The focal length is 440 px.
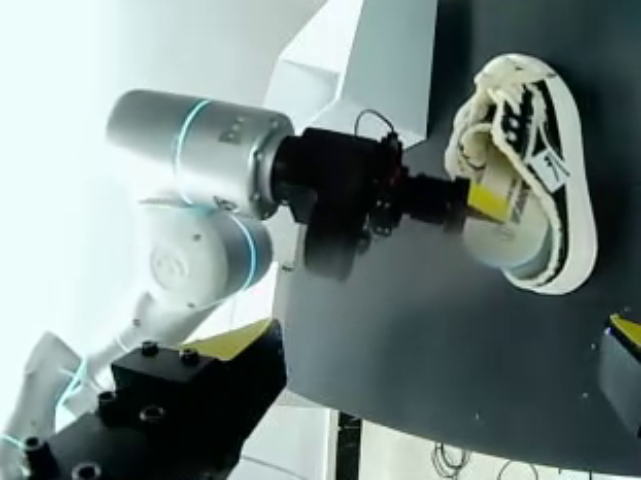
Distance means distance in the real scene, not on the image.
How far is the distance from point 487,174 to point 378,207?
9.3cm

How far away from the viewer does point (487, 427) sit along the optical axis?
375mm

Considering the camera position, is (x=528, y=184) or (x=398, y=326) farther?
(x=398, y=326)

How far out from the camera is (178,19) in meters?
1.670

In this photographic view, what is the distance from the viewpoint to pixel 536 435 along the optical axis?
0.323 m

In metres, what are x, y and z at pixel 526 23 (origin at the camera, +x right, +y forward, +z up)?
(0.241, 0.437, 0.264)

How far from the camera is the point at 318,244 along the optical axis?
1.052ft

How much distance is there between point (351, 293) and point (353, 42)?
0.360 m

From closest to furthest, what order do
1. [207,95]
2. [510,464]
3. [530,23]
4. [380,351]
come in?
[530,23] → [380,351] → [510,464] → [207,95]

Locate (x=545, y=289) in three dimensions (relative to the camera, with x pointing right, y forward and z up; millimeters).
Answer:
(173, 308, -43)

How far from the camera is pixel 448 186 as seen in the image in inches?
13.15

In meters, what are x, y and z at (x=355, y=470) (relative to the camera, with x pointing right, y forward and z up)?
(0.089, 1.790, -1.055)

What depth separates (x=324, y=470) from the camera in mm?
1778

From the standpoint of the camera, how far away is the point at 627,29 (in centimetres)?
30.4

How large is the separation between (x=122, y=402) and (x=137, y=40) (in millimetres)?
1883

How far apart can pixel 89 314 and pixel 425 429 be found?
4.629 ft

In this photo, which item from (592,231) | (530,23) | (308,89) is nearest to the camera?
(592,231)

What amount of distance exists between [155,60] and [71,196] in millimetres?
647

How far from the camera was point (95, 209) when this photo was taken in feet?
4.902

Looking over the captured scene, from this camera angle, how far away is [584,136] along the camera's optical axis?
339 millimetres

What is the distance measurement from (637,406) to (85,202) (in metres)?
1.712

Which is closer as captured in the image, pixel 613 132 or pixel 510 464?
pixel 613 132

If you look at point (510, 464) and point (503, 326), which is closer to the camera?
point (503, 326)
